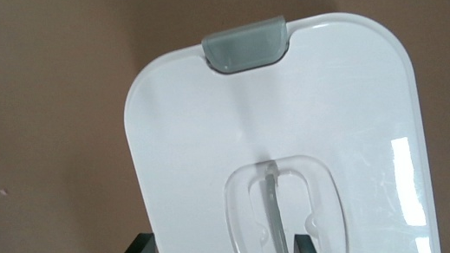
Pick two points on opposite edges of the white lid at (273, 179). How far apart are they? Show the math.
Physical size ~ 23.3 cm
Edge pixels: (144, 199), (426, 157)
Size in pixels = sqrt((426 - 144)**2 + (199 - 157)**2) = 285 px
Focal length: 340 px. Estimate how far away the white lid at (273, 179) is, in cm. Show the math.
Distance from the camera = focal length * physical size / size in pixels = 340 * 23.3 / 285 = 27.8 cm
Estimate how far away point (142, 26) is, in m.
0.415
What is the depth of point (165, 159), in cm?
27.9
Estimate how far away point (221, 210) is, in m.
0.285
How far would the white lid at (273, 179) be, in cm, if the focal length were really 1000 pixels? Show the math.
Distance from the camera = focal length * physical size / size in pixels = 1000 * 23.3 / 285 = 81.8 cm
